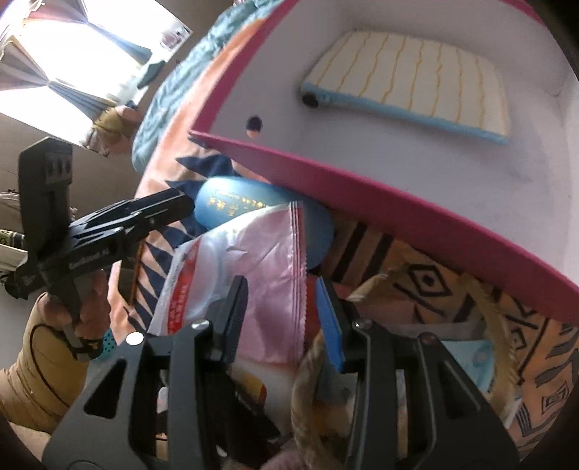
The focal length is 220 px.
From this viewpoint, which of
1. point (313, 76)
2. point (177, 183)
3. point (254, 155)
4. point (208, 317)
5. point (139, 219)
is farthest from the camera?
point (177, 183)

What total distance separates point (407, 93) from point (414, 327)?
6.97 inches

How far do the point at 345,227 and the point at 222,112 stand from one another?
0.12m

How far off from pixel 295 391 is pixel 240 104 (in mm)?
188

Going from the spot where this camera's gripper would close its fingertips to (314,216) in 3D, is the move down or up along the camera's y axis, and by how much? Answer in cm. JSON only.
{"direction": "up", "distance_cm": 4.3}

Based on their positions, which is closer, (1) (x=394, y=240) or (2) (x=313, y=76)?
(1) (x=394, y=240)

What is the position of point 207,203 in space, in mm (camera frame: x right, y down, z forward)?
(-69, -22, 202)

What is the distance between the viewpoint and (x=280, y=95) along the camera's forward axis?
0.17 meters

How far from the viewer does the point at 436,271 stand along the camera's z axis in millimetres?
127

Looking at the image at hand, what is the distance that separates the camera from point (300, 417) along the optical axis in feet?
0.28

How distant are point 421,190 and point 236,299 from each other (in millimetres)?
143

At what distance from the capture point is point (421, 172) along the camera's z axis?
0.14 metres

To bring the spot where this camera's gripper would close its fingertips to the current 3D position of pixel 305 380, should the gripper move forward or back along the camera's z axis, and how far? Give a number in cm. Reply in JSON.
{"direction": "back", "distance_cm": 3.2}

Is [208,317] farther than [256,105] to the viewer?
No

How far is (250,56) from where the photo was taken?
5.14 inches

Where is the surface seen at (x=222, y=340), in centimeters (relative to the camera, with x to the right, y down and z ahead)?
(-2.2, 4.2, 7.3)

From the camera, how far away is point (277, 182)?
16.9 cm

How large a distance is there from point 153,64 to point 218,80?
2364 mm

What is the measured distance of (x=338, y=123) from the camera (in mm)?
182

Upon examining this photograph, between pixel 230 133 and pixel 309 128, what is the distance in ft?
0.28

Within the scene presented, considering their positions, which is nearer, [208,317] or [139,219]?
[208,317]

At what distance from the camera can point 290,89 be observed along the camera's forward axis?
0.576 ft

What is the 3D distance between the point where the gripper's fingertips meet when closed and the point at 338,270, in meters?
0.06

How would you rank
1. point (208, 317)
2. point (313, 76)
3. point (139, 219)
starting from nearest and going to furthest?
point (208, 317)
point (139, 219)
point (313, 76)

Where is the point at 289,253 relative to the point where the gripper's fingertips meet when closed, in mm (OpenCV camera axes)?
(4, -21, 0)

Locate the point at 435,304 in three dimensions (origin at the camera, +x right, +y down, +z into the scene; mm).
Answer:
(110, 55, 123)

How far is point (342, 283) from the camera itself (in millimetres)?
159
